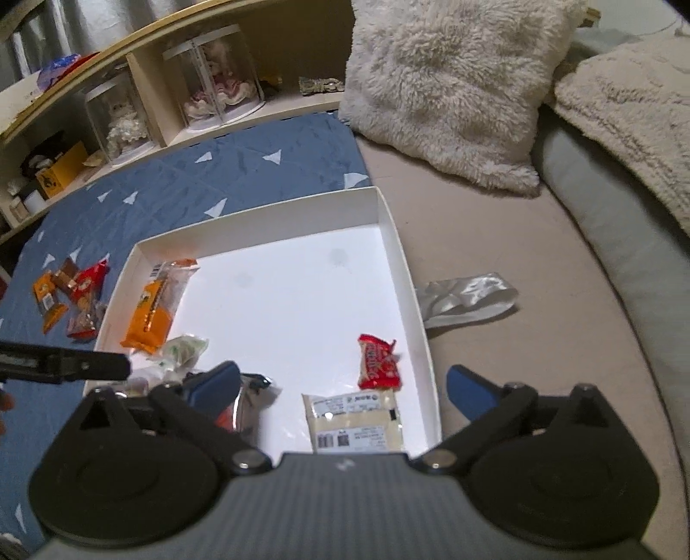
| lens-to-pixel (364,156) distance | 0.494 meters |
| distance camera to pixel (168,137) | 0.597 meters |
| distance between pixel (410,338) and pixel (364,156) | 0.350 meters |
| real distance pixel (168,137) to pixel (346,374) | 0.676 meters |
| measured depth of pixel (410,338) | 0.264 meters |
